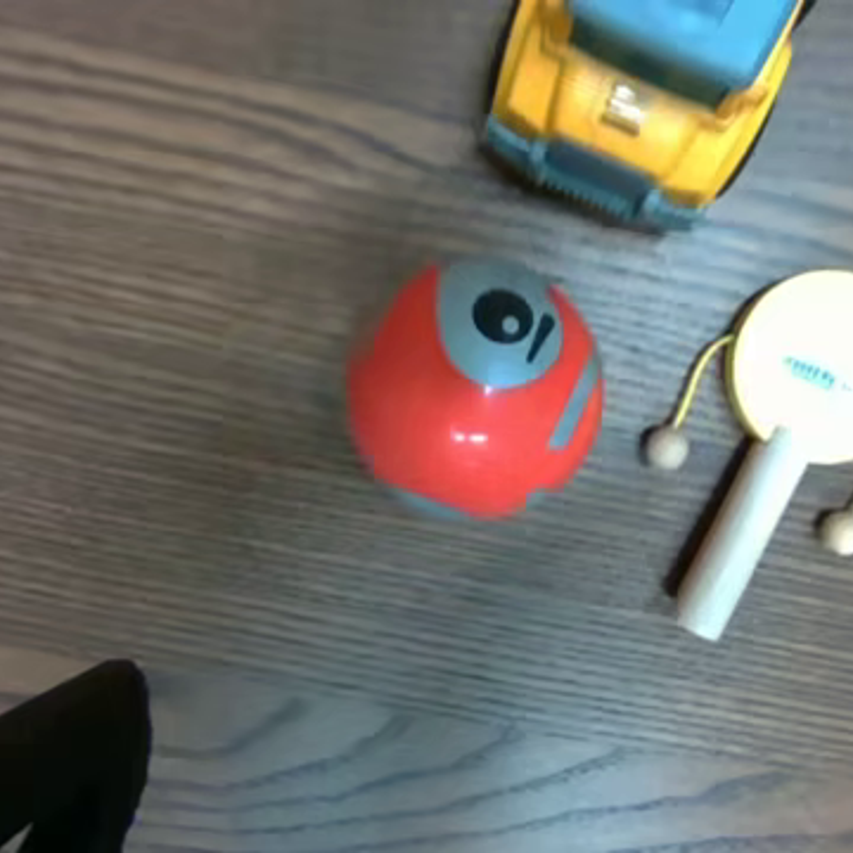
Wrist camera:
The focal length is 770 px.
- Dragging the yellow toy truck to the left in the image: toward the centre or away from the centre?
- Toward the centre.
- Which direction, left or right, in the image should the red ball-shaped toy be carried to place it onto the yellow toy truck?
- Right.
